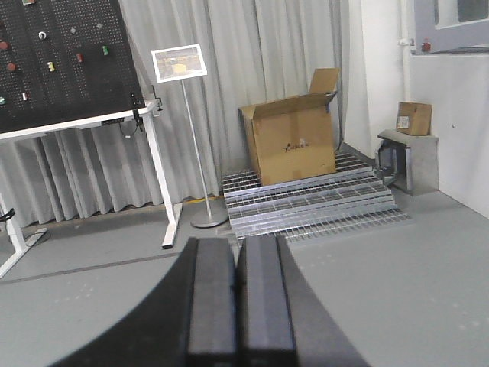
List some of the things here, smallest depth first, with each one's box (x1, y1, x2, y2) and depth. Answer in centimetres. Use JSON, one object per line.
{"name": "black pegboard", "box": [0, 0, 144, 132], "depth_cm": 202.6}
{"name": "metal wire rack", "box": [223, 153, 410, 243], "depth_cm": 224.2}
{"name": "white sign stand", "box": [152, 44, 228, 228], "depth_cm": 226.3}
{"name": "large cardboard box", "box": [240, 69, 339, 185], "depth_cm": 234.3}
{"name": "small cardboard box", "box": [397, 102, 432, 136], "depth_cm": 237.0}
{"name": "white standing desk", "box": [0, 101, 182, 278], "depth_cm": 257.4}
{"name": "gray curtain", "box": [0, 0, 341, 226], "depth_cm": 281.2}

